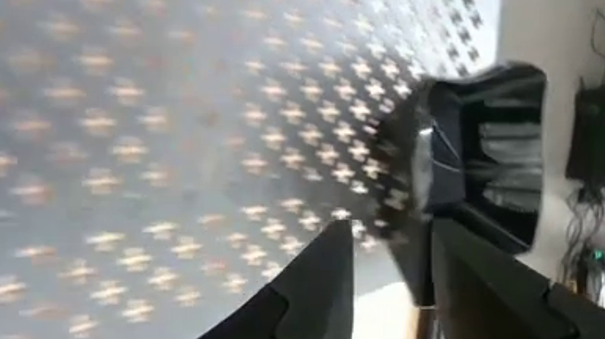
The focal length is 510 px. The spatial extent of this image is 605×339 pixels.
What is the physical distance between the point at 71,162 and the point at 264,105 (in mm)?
61

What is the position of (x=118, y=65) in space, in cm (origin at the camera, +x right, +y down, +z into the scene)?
(-4.8, -2.8, 14.0)

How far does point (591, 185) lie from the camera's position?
2426mm

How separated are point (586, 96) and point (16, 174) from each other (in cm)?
273.2

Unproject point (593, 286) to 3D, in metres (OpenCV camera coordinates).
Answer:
(1.640, 0.661, 2.712)

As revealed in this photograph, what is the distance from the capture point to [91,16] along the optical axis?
5.29 inches

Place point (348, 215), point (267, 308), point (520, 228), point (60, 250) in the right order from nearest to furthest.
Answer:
point (267, 308) → point (60, 250) → point (348, 215) → point (520, 228)

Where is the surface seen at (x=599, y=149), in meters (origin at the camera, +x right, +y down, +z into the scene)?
(1.471, -0.097, 2.370)

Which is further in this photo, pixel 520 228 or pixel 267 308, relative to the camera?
pixel 520 228

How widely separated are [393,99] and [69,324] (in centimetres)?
13.8

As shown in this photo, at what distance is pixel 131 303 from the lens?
0.154 meters

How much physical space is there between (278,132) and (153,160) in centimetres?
4.4

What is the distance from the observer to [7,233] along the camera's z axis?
0.132m

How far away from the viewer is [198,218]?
163mm

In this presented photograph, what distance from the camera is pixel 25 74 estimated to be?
0.128 meters

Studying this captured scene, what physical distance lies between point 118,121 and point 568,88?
2.520 meters

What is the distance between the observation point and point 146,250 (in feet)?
0.507

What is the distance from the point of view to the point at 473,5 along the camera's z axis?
0.749 feet

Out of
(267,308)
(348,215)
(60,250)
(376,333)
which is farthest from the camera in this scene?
(376,333)

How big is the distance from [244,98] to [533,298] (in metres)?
0.117

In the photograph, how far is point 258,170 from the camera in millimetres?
174

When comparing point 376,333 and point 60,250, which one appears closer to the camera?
point 60,250

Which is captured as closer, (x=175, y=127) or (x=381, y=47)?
(x=175, y=127)
